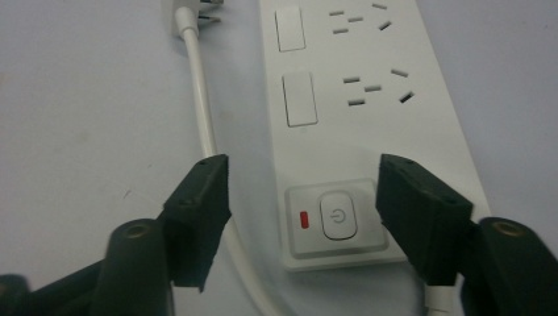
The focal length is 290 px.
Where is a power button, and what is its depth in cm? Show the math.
Position in the image: (336, 203)
Edges: (334, 191), (341, 238)
Apparent span = sqrt((341 - 334)**2 + (238 - 191)**2) = 48 px
Actual span ~ 1.9 cm
Depth = focal length * actual span / apparent span = 290 * 1.9 / 48 = 11.5 cm
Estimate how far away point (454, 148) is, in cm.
12.3
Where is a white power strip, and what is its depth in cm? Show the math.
Position in the image: (359, 104)
Edges: (271, 136), (456, 118)
Apparent span = sqrt((456 - 271)**2 + (136 - 118)**2) = 186 px
Actual span ~ 8.3 cm
Depth = focal length * actual span / apparent span = 290 * 8.3 / 186 = 12.9 cm
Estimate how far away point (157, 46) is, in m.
0.194
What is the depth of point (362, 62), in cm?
14.3
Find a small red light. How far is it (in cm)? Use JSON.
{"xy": [304, 223], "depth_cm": 11.5}
